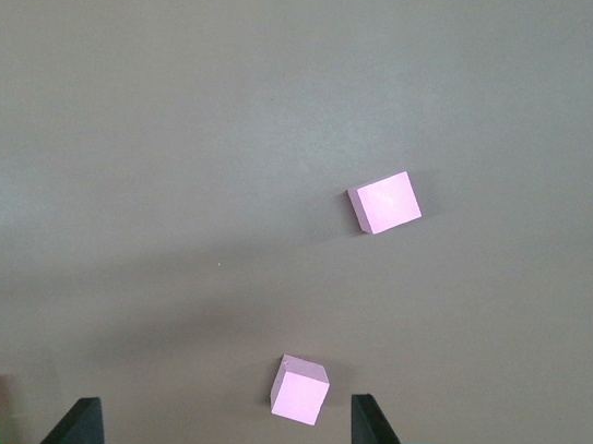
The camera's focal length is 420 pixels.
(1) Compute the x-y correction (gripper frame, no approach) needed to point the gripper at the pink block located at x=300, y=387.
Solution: Go 0.072 m to the right and 0.164 m down.
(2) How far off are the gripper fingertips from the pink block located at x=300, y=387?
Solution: Looks like 0.402 m.
